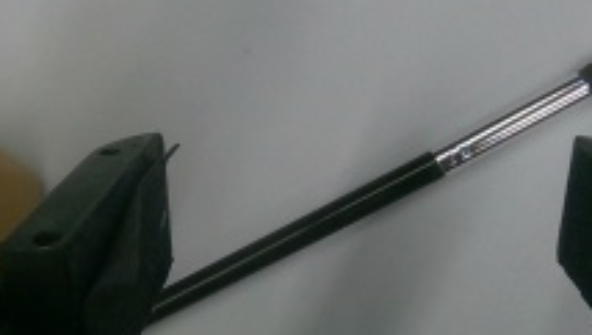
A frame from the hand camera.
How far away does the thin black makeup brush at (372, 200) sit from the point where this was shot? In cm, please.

15.5 cm

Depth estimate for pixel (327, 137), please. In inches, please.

6.2 in

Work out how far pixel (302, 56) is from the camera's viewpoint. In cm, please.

15.8 cm

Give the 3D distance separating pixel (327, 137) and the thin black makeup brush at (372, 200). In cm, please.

2.0 cm

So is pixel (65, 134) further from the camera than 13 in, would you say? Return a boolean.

false

